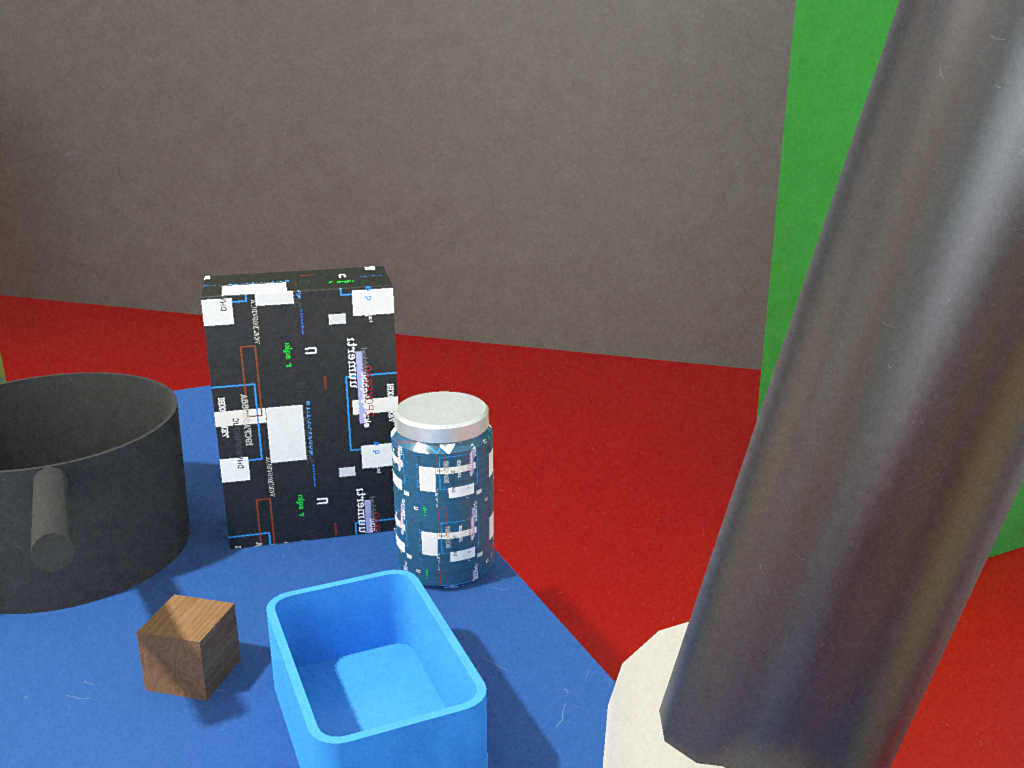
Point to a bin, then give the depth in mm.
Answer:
[375,677], 654 mm

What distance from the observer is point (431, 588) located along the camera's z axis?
0.759m

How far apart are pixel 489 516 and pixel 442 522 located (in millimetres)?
42

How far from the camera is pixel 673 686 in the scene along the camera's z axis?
10.71 inches

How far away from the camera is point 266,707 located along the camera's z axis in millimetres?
631

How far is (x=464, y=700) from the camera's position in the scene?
1.920 feet

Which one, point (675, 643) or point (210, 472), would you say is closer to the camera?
point (675, 643)

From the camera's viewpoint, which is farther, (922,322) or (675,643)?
(675,643)

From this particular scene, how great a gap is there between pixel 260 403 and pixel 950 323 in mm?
642

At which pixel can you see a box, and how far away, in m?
(303, 402), 0.783 m

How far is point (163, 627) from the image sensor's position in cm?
63.6

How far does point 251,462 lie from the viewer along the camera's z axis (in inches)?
31.13

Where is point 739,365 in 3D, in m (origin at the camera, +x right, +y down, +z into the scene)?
(0.676, -0.055, 2.975)

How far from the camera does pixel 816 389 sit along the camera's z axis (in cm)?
22.1

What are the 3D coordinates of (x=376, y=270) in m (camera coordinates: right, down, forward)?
(-0.110, -0.092, 0.809)

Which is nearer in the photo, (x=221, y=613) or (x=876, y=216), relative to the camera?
(x=876, y=216)

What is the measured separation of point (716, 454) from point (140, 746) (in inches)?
76.58

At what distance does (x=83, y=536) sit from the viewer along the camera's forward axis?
28.42 inches

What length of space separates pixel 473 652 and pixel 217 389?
27.9cm
